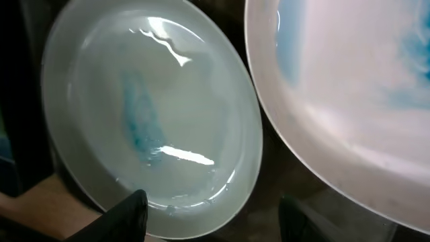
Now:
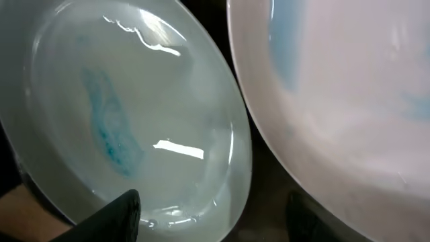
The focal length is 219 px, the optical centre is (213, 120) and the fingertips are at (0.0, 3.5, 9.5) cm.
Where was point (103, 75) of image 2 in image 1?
[137, 77]
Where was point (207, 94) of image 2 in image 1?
[225, 93]
